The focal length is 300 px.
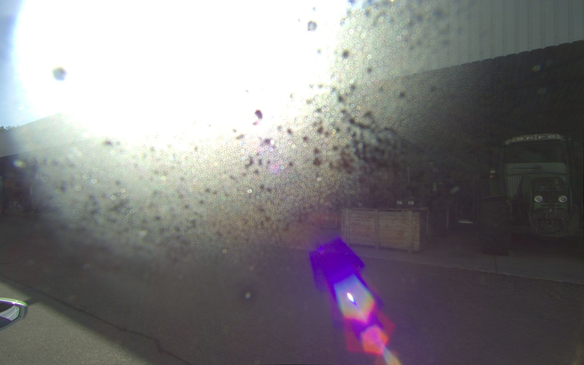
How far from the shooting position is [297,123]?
538 inches

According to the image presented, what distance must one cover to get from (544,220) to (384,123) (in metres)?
8.96

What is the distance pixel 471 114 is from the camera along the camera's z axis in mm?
12924

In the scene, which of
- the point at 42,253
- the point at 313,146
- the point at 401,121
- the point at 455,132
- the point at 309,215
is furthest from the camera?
the point at 313,146

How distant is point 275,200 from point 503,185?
876cm

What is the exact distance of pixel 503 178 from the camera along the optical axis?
7916 millimetres

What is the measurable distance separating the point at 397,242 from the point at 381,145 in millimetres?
11842

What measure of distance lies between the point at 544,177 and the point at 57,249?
38.3 feet

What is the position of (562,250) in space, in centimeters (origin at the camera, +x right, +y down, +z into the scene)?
(712, 157, 787)

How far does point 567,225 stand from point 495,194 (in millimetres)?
2471

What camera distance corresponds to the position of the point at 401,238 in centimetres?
719

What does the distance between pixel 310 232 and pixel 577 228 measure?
7.25 meters

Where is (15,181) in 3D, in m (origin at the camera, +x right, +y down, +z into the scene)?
(-26.91, -0.65, 29.05)

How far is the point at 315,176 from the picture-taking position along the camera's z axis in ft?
78.6

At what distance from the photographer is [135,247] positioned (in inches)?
311

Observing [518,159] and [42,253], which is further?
[518,159]

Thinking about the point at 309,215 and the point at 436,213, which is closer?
the point at 436,213

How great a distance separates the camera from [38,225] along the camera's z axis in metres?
12.8

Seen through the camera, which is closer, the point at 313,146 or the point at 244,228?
the point at 244,228

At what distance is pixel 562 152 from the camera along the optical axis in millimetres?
7685

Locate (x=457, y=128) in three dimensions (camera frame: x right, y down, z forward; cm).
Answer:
(816, -282, 1475)

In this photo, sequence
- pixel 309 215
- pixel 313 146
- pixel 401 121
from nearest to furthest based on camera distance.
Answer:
pixel 309 215
pixel 401 121
pixel 313 146

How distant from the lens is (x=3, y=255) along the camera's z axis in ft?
21.9
